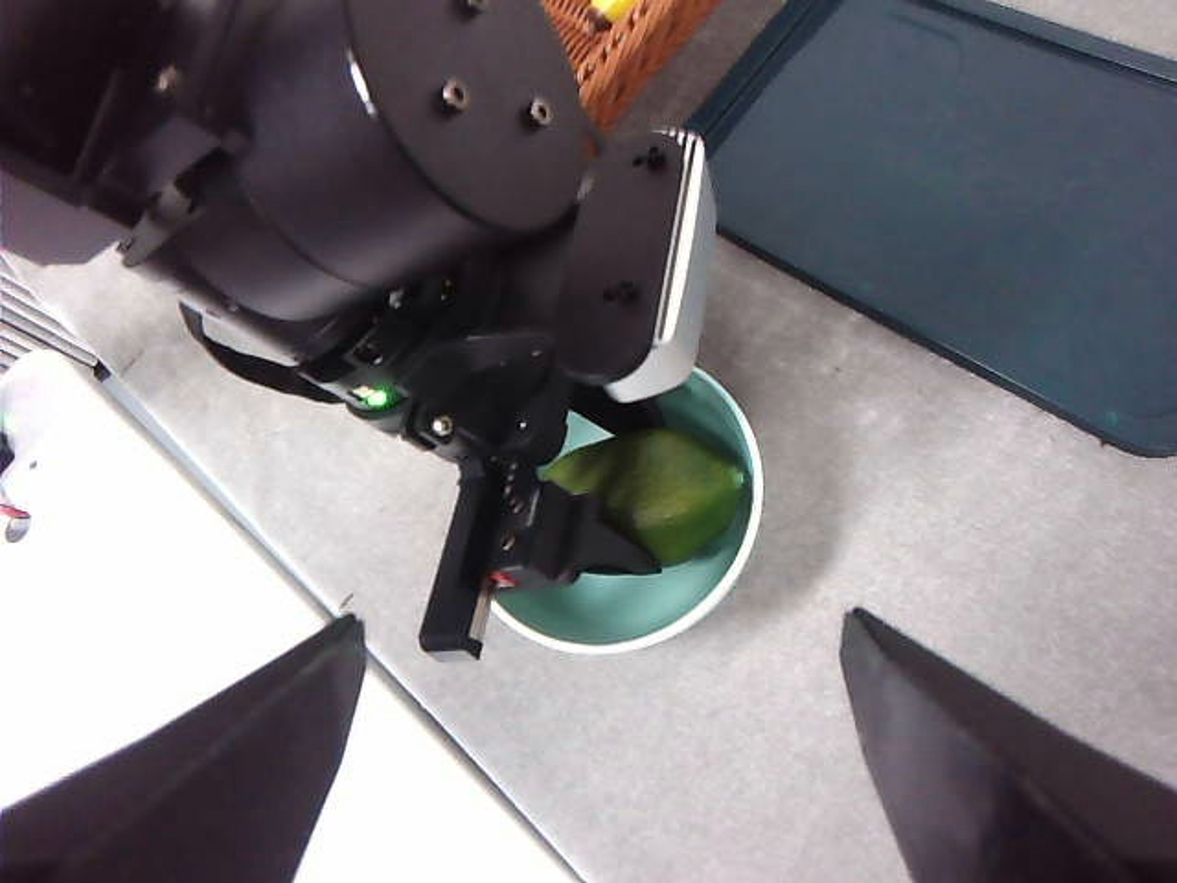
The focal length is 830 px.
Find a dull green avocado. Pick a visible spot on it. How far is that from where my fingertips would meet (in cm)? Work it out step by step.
Where the fingertips would meet: pixel (609, 638), depth ≈ 12.3 cm
Dull green avocado: pixel (668, 492), depth ≈ 30.6 cm
Forward = object depth - fingertip depth = 30.6 - 12.3 = 18.3 cm
Right of the fingertips ≈ 2.3 cm
Down from the fingertips ≈ -1.0 cm
Total distance = sqrt(forward^2 + right^2 + down^2) = sqrt(18.3^2 + 2.3^2 + (-1.0)^2) = 18.5 cm
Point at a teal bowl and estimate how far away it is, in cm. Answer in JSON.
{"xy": [594, 615], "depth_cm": 33.0}
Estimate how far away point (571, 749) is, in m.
0.34
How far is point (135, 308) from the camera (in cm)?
50.9
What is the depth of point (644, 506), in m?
0.30
